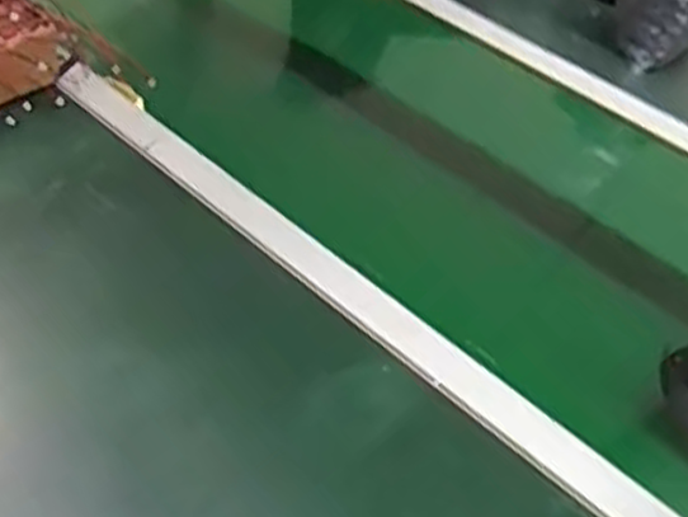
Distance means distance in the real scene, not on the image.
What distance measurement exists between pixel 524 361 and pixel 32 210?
1.01 meters

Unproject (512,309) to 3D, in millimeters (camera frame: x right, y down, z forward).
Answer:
(267, 86, 1555)

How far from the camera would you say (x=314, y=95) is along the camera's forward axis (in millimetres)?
1397

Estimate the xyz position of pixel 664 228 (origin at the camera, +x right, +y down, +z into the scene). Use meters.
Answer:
(0.439, -0.036, 1.386)

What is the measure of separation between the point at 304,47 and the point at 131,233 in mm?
649

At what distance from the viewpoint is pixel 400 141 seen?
1.47 m

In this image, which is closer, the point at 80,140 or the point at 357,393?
the point at 357,393

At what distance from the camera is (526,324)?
1.55 metres

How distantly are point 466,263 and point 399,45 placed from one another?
1.211 feet

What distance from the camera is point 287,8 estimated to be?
1.29 metres

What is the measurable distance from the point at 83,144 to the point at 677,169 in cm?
84.2

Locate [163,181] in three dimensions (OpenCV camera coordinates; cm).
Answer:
(-15.5, -6.6, 79.3)

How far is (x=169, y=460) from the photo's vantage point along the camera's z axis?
1.969 feet

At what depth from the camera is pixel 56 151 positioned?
31.98 inches

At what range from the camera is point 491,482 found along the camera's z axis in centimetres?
62.4

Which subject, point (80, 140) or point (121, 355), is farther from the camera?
point (80, 140)

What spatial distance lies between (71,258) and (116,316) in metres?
0.07

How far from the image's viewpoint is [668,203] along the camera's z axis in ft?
4.49

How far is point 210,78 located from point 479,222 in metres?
0.49

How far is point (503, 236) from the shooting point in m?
1.52
